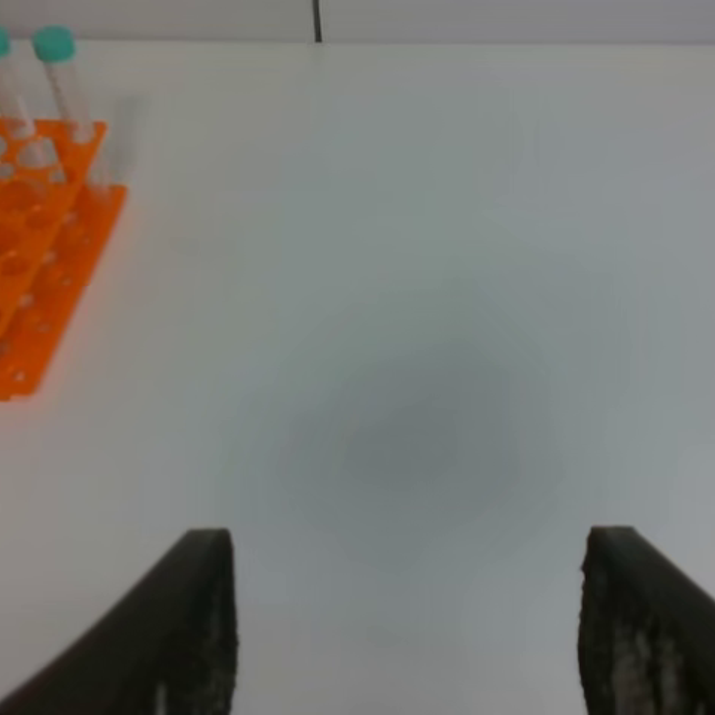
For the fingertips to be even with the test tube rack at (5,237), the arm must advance 37.4 cm.
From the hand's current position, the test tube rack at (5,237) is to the left.
